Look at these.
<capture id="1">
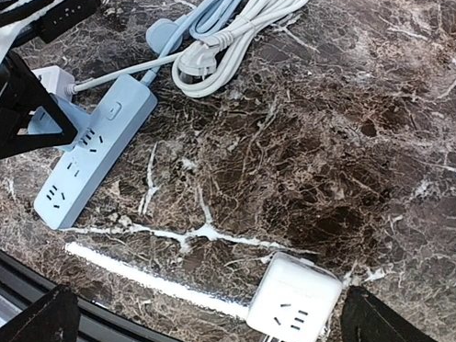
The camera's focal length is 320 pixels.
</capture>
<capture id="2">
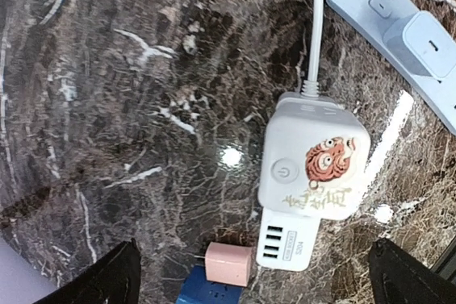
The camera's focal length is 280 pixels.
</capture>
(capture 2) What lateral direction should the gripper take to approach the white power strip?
Right.

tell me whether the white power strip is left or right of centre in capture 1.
Left.

